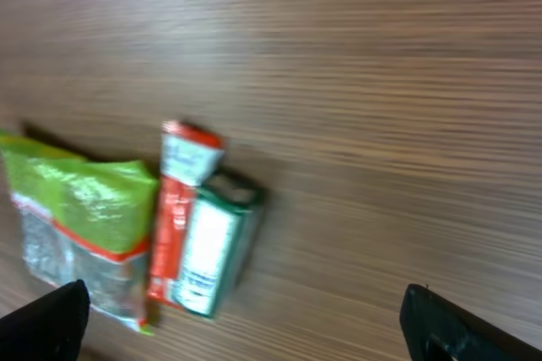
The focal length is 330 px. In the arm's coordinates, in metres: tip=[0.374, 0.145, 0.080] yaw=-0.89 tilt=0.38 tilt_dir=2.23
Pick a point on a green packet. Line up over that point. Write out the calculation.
Green packet: pixel (229, 202)
Spot straight below the gripper: (310, 180)
Offset right in the picture ≈ -0.036 m
Offset up in the picture ≈ -0.009 m
Picture right, in the arm's axes = (cos(yaw), sin(yaw)) = (cos(-0.89), sin(-0.89)) = (0.629, -0.777)
Picture up, in the arm's axes = (-sin(yaw), cos(yaw)) = (0.777, 0.629)
Move = offset right * picture right + offset up * picture up = -0.036 * (0.629, -0.777) + (-0.009) * (0.777, 0.629) = (-0.030, 0.022) m
Target = tip + move = (0.374, 0.145) + (-0.030, 0.022) = (0.344, 0.167) m
Distance to move = sqrt((-0.030)^2 + 0.022^2) = 0.037 m
Lined up before moving (within 0.02 m)? 0.037 >= 0.02, so no
